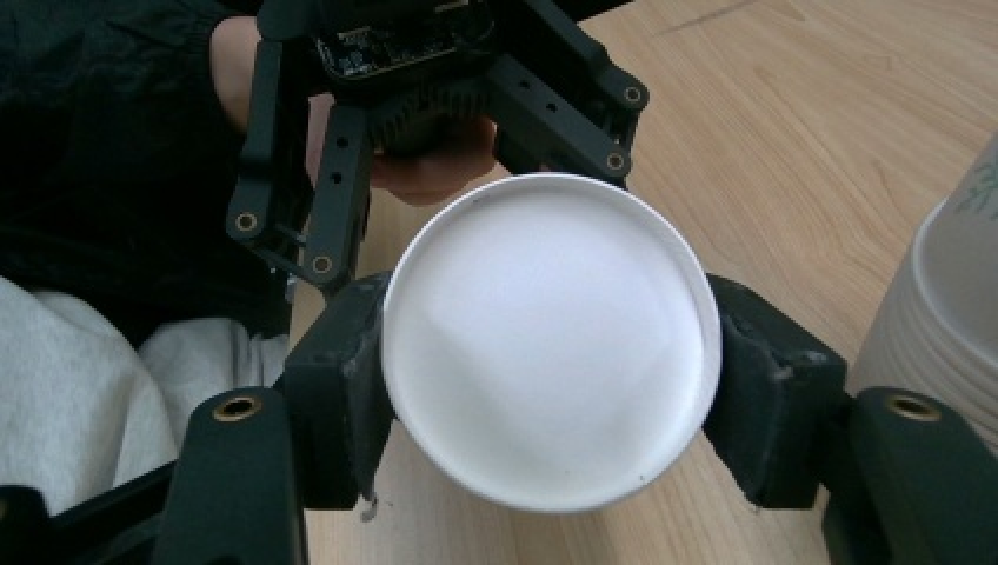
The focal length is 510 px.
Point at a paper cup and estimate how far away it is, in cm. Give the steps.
Pixel: (551, 328)
Opposite edges: (382, 343), (719, 343)
Span in pixels = 719 − 382 = 337 px
True span ≈ 5.3 cm
Depth = focal length × true span ÷ span in pixels = 510 × 5.3 ÷ 337 = 8.0 cm
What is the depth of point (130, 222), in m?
0.296
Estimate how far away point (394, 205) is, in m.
0.368
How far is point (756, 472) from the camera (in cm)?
7.4
